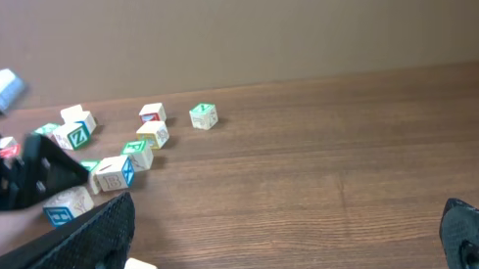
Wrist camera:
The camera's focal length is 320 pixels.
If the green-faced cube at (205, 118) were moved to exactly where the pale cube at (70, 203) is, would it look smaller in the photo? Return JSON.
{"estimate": "no"}
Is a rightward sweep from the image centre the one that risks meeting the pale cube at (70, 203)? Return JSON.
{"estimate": "no"}
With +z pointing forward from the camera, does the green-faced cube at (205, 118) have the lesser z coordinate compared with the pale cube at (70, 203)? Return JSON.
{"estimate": "no"}
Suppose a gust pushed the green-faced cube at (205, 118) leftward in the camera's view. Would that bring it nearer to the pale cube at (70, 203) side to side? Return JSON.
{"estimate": "yes"}
